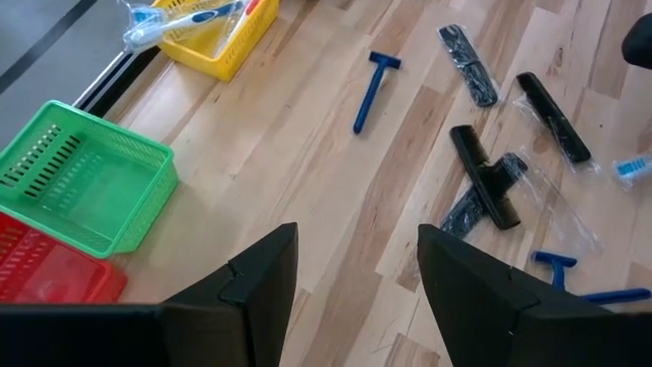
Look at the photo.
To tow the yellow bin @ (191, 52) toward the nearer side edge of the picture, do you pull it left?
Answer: yes
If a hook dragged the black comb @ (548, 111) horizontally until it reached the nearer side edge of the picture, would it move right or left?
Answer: right
